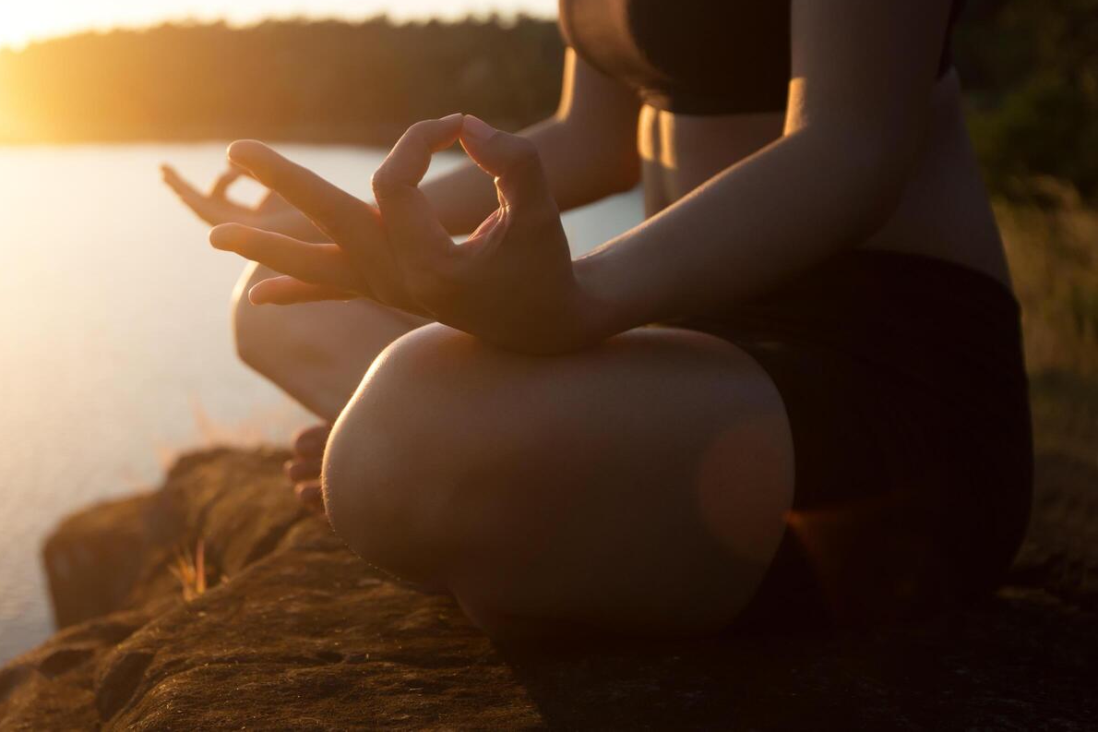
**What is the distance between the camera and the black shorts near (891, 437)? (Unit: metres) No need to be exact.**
0.80 metres from the camera.

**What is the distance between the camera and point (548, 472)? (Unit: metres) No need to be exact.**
0.75 metres from the camera.

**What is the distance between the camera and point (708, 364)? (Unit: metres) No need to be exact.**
0.78 metres from the camera.

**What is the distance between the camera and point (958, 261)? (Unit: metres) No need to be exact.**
0.90 metres from the camera.

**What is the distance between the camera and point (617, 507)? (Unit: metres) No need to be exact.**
0.76 metres from the camera.

